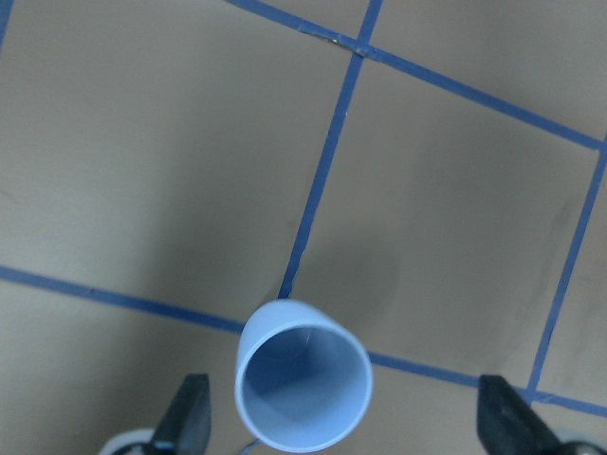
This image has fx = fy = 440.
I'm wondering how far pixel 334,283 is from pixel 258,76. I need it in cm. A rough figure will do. ~17 cm
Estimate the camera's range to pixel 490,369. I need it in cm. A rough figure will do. ~39 cm
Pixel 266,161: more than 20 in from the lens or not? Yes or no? no
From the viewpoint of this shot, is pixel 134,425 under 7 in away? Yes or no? no
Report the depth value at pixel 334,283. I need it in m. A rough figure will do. ~0.36 m
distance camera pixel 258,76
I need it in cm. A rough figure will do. ~33 cm
